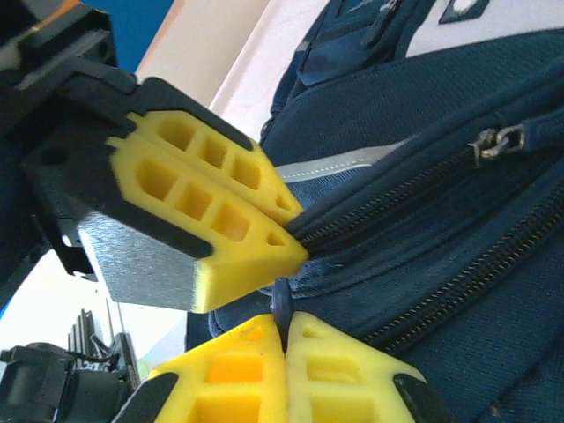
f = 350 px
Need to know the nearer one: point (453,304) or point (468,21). point (453,304)
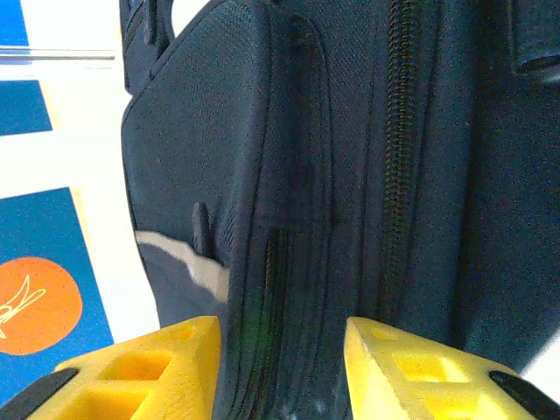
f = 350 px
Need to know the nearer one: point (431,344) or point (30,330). point (431,344)
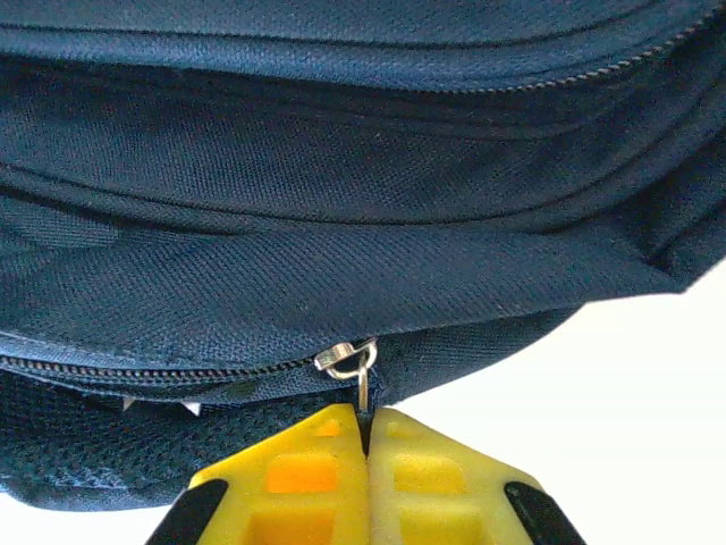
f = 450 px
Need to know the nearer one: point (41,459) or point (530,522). point (530,522)
